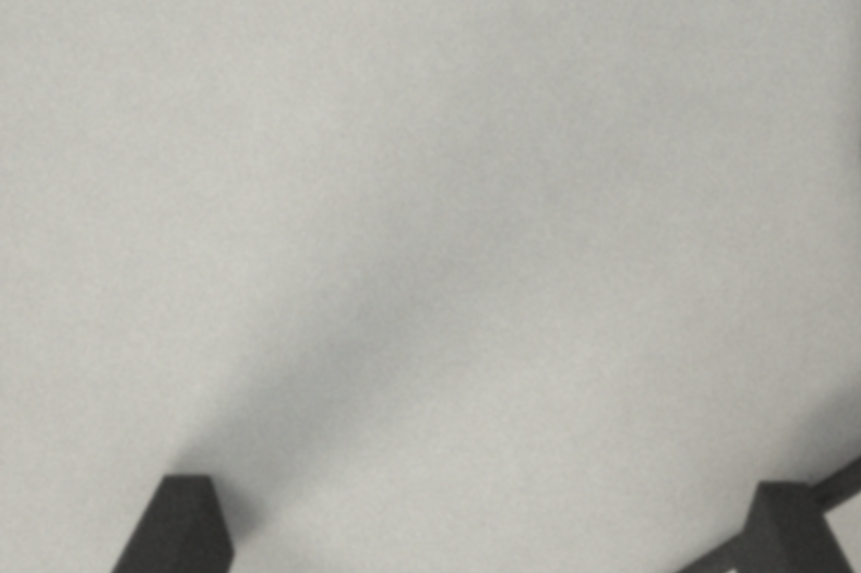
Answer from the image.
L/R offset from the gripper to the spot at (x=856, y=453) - right: 47 millimetres
